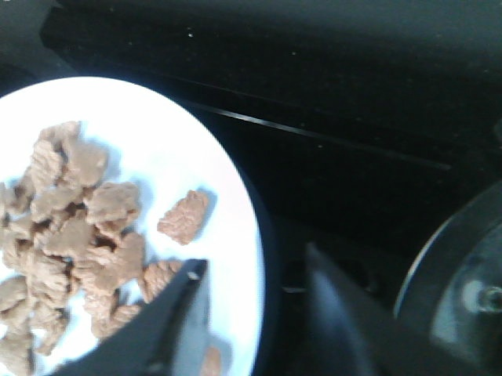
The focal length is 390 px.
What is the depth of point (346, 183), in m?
0.167
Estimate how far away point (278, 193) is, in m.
0.173
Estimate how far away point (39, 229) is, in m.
0.184
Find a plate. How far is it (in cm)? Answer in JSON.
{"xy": [162, 150], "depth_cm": 18.0}
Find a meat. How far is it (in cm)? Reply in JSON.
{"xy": [180, 223], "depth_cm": 16.8}
